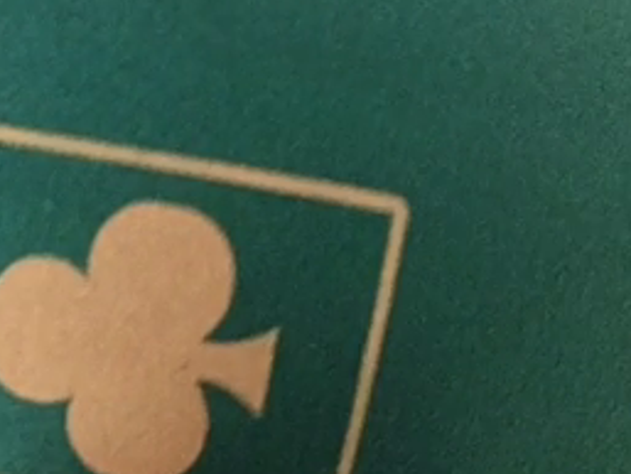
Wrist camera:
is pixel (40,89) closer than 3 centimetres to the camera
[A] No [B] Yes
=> A
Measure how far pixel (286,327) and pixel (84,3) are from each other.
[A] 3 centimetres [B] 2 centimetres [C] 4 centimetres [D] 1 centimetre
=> C
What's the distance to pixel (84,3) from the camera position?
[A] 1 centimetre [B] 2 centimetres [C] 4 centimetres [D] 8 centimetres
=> D
